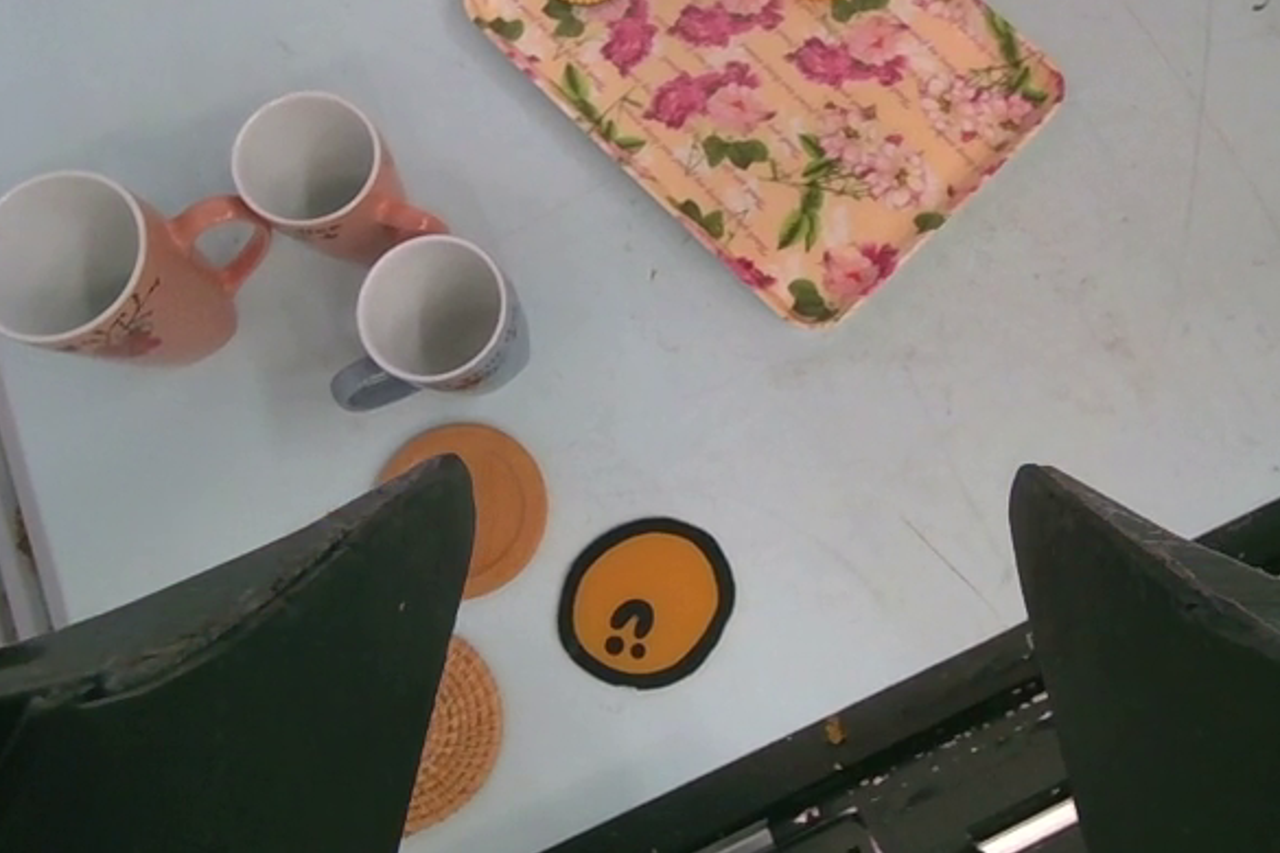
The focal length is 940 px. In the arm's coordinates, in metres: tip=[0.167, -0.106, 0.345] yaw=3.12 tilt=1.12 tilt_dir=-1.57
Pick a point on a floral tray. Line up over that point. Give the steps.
Floral tray: pixel (808, 121)
Going straight down, the gripper lands at: (760, 562)
Error right in the image: about 0.028 m
Error up in the image: about 0.244 m
Image right, in the arm's axes = (cos(yaw), sin(yaw)) = (cos(3.12), sin(3.12)) = (-1.000, 0.022)
Image up, in the arm's axes = (-sin(yaw), cos(yaw)) = (-0.022, -1.000)
Move = error right * image right + error up * image up = 0.028 * (-1.000, 0.022) + 0.244 * (-0.022, -1.000) = (-0.033, -0.243) m
Target = tip + move = (0.167, -0.106) + (-0.033, -0.243) = (0.134, -0.349) m
Distance to move = sqrt((-0.033)^2 + (-0.243)^2) = 0.245 m
Lined up before moving (within 0.02 m)? 0.245 >= 0.02, so no
